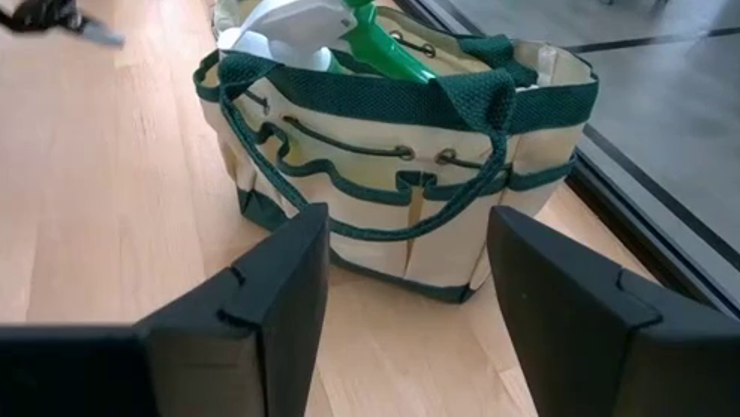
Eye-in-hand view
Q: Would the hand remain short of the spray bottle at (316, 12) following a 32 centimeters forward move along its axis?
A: no
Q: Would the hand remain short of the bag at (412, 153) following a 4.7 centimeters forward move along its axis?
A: yes
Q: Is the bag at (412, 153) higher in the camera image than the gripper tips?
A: yes
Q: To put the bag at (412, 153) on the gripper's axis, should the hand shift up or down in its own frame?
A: down
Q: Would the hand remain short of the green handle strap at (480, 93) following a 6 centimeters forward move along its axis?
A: yes
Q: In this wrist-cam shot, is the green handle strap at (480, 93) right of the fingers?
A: yes
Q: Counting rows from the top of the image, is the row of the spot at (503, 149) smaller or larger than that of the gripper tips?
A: smaller
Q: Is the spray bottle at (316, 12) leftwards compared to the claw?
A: yes
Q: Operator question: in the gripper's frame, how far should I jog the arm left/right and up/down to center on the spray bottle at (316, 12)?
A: left: 3.6 centimeters, then up: 3.5 centimeters
